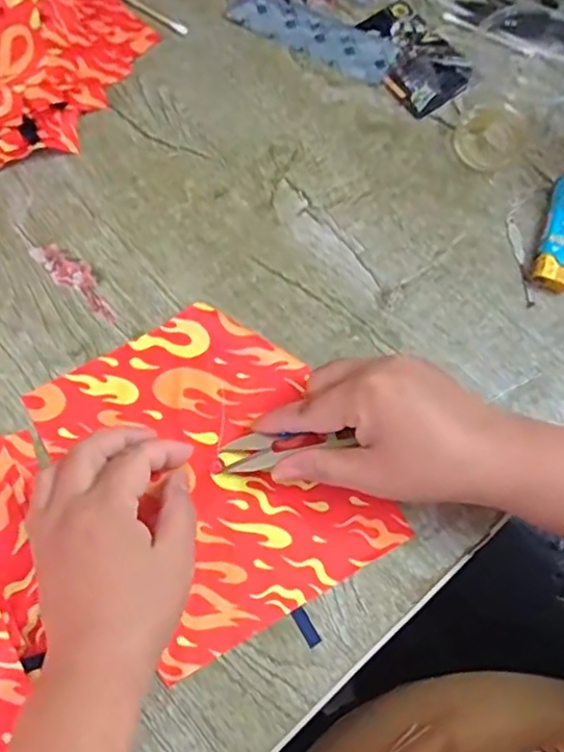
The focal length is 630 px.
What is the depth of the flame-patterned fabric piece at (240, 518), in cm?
35.3
